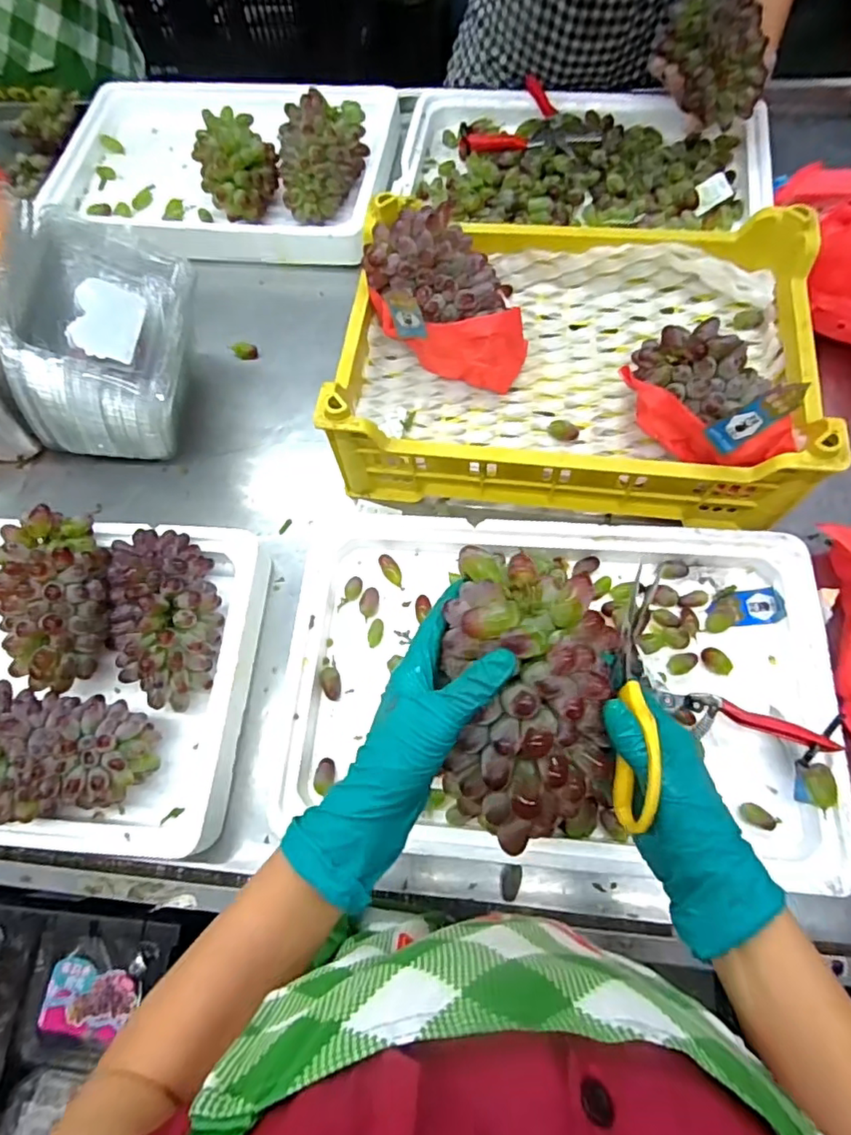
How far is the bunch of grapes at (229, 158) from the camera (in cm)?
75.6
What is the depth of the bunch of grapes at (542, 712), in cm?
33.4
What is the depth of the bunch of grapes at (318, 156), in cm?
74.1
